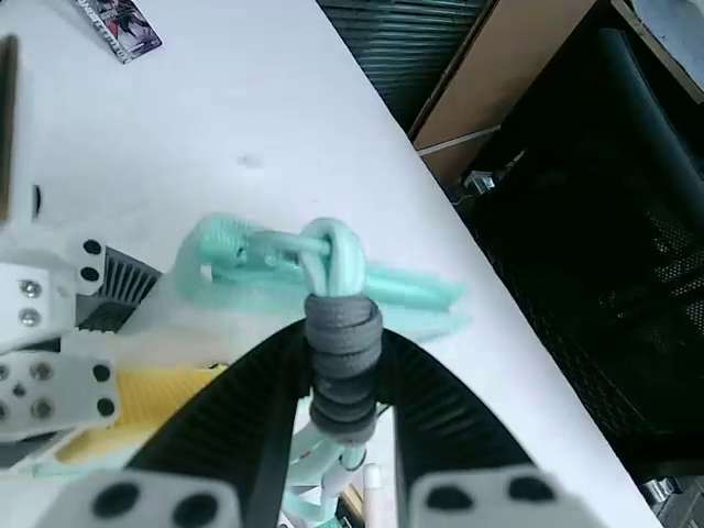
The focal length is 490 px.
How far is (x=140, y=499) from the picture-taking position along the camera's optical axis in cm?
7.6

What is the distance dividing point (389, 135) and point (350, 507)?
36.1cm

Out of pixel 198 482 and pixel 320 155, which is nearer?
pixel 198 482

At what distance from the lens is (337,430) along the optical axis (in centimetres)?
12.7

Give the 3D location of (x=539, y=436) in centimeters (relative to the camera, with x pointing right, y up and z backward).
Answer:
(15.4, -15.1, -43.8)

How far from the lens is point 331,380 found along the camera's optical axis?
0.401ft

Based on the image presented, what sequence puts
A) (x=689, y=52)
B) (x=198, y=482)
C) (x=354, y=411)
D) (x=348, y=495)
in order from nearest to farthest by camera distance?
(x=198, y=482) < (x=354, y=411) < (x=348, y=495) < (x=689, y=52)

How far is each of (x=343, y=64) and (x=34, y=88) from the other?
300 millimetres

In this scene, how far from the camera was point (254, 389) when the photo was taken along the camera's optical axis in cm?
10.9

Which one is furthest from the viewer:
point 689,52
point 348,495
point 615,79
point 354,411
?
point 689,52

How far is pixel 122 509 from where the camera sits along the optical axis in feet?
0.241

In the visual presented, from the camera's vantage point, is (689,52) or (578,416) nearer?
(578,416)

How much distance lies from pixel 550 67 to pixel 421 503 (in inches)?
53.66

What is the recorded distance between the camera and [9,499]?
0.839ft

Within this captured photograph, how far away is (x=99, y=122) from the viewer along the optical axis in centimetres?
38.1

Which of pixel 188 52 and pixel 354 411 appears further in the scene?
pixel 188 52

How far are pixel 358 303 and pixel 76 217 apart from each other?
0.972ft

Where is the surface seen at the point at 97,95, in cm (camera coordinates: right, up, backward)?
(-21.0, 13.3, -39.1)

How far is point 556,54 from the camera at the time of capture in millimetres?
1224

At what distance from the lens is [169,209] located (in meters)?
0.376

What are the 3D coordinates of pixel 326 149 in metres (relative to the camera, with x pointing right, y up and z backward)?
(-0.037, 0.111, -0.479)

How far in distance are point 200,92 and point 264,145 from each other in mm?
71

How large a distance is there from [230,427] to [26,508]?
0.241 metres
